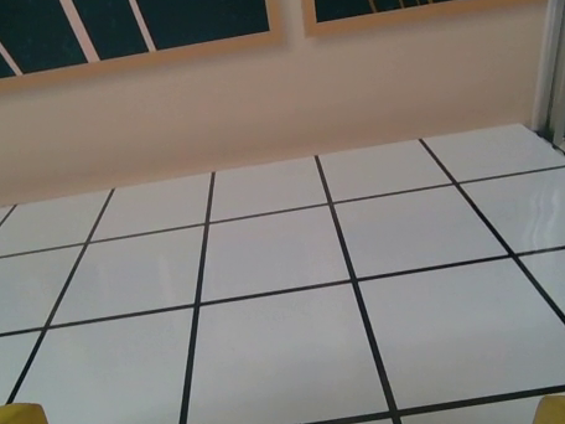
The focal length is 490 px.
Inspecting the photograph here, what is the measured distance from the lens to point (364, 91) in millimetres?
480

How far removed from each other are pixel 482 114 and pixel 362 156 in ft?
0.451

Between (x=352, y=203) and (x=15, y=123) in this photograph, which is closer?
(x=352, y=203)

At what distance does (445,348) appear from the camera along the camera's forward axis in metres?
0.247

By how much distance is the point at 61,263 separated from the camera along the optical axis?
0.374 m

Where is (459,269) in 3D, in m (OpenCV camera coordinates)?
(0.109, 0.036, 0.301)

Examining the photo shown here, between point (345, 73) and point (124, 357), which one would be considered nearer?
point (124, 357)

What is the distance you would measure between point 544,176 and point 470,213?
3.15 inches

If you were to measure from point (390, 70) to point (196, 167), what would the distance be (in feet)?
0.692

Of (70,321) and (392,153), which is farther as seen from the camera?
(392,153)

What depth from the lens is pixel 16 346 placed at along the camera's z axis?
29.5 centimetres

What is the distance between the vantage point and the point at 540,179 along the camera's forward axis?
1.245ft

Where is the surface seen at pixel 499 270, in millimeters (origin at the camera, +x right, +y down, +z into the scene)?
(131, 36, 294)

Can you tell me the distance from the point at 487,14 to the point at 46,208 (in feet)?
1.468

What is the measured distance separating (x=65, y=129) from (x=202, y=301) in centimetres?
27.3

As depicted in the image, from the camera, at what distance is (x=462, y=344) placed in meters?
0.248

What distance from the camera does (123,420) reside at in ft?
0.771

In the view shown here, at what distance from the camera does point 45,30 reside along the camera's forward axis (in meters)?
0.443

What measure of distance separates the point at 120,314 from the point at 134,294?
20 millimetres

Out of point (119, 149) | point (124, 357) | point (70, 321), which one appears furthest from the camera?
point (119, 149)

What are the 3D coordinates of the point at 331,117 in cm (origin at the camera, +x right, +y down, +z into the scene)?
(4.8, -9.2, 48.8)

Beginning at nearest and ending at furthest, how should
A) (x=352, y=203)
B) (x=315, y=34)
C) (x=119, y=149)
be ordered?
(x=352, y=203)
(x=315, y=34)
(x=119, y=149)

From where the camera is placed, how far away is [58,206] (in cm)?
46.4
